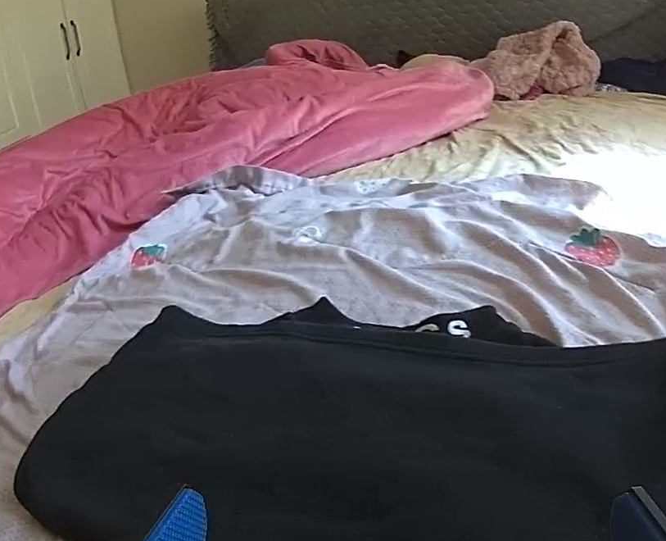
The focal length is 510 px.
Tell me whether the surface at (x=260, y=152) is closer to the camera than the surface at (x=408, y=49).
yes
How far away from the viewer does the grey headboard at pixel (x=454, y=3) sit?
183 cm
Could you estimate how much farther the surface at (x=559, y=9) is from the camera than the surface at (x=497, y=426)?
142 cm
